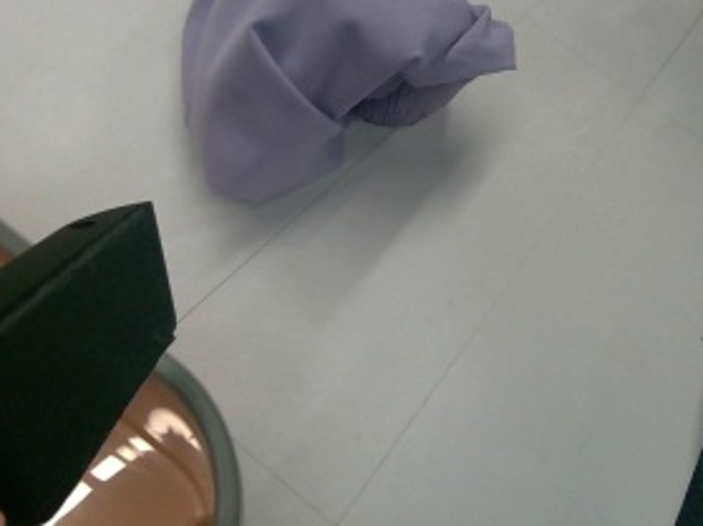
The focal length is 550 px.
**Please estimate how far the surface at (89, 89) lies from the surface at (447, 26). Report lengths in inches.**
6.5

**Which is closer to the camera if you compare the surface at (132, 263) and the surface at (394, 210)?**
surface at (132, 263)

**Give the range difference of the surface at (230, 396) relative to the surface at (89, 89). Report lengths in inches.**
-2.3

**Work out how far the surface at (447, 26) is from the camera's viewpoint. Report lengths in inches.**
7.8

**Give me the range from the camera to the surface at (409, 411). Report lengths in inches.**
8.2

